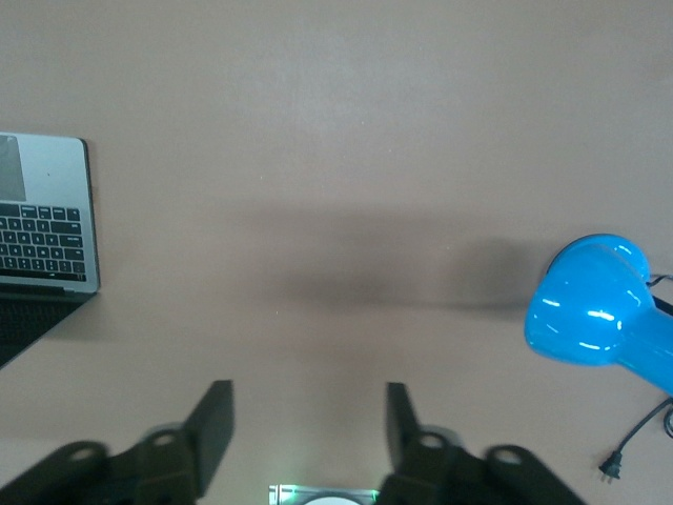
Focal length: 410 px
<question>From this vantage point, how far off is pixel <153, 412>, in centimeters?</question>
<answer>It's roughly 63.2 cm from the lens.</answer>
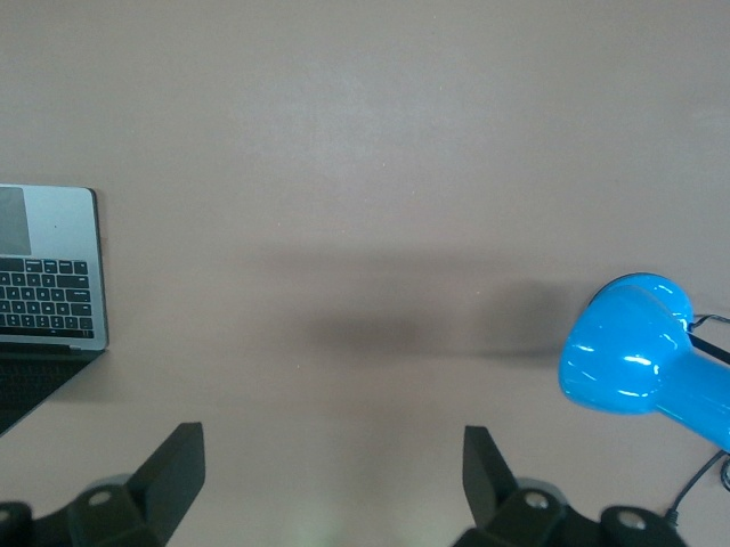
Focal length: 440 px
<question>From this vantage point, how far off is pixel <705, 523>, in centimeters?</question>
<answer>It's roughly 64.8 cm from the lens.</answer>
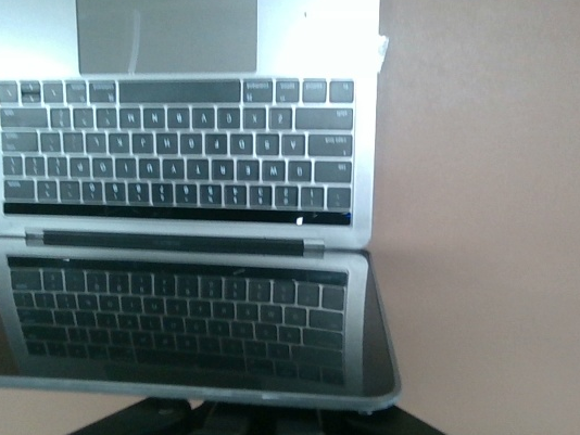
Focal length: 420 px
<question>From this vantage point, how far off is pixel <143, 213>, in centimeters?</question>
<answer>It's roughly 32.1 cm from the lens.</answer>
